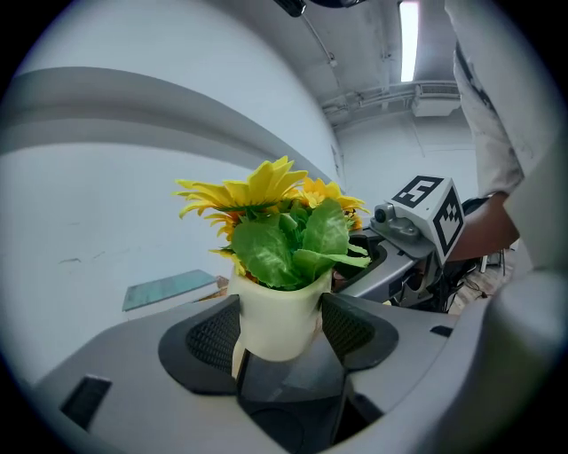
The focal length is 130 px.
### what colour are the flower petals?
yellow

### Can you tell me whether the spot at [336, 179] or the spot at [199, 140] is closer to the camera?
the spot at [199, 140]

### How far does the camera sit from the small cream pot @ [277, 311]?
0.077 m

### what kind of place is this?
An indoor room with plain white walls and a strip light on the ceiling.

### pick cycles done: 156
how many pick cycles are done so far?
156 pick cycles

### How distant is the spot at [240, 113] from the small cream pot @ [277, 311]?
0.666 m

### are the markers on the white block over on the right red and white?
No, they're black and white.

